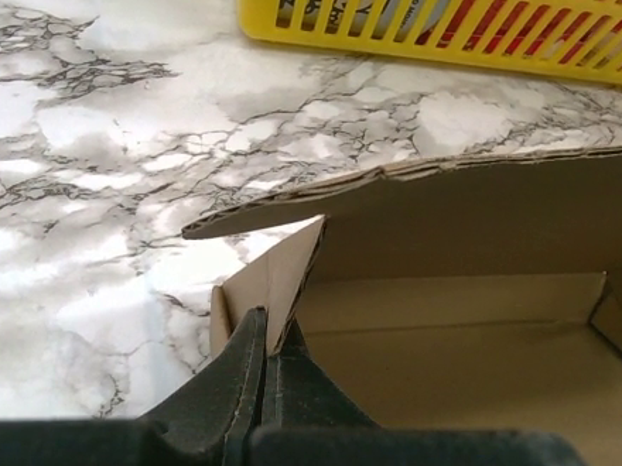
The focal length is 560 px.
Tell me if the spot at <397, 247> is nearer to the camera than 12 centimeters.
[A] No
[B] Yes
A

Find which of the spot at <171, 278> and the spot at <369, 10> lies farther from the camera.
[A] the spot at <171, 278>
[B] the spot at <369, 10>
B

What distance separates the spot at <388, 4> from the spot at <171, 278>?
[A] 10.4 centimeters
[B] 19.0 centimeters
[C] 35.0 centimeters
B

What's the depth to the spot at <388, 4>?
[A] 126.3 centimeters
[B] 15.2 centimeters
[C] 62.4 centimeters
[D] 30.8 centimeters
D

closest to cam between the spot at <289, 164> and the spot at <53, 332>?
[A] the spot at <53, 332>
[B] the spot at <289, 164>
A

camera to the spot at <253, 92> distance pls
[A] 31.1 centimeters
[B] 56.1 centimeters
A

